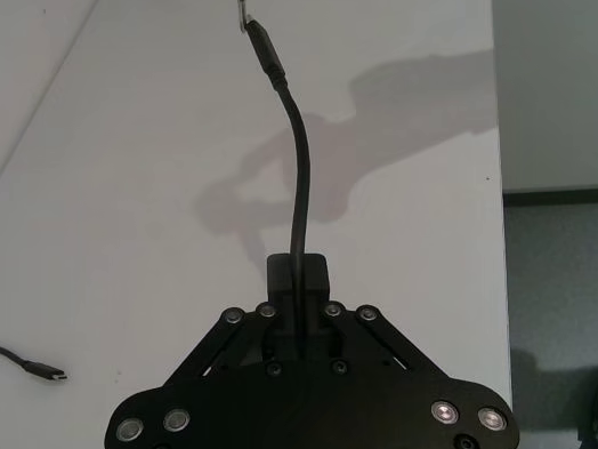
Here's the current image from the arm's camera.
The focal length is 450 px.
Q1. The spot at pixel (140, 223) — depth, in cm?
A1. 37

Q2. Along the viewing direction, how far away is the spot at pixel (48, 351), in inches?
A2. 13

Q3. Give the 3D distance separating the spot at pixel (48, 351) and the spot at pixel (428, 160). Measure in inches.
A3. 12

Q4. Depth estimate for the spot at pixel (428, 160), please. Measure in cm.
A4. 30

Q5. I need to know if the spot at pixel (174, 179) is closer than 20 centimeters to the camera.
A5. Nope

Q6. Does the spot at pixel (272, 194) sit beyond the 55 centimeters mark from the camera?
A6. Nope

